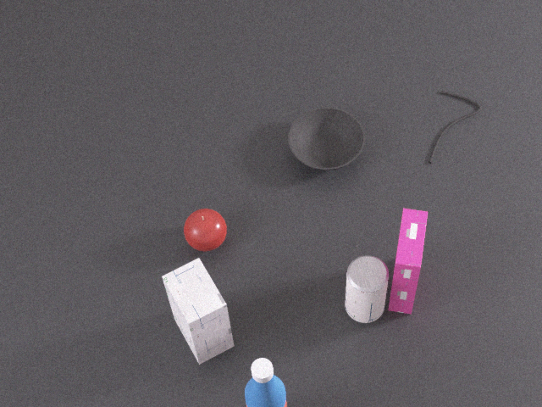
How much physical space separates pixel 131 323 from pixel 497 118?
78.5cm

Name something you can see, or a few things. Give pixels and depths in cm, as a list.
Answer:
- can [366,288]: 146.7 cm

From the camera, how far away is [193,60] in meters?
1.890

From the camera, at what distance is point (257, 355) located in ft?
5.071

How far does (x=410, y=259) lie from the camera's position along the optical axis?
1441 mm

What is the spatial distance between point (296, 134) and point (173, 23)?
1.316 ft

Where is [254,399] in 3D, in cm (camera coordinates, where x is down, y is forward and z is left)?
(28.0, 134.1, 2.4)

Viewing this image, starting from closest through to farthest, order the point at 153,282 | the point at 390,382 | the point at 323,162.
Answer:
the point at 390,382, the point at 153,282, the point at 323,162

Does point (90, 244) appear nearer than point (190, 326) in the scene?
No

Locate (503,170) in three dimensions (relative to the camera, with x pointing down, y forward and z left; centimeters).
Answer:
(-6.0, 172.0, -42.6)

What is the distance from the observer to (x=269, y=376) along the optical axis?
4.211 ft

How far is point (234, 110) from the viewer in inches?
71.60

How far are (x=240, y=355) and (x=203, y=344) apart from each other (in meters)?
0.084

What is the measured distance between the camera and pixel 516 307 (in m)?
1.573

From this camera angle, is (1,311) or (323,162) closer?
(1,311)

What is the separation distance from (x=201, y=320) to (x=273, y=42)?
71.0 centimetres

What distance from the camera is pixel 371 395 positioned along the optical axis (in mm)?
1501

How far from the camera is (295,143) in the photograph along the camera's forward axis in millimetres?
1744
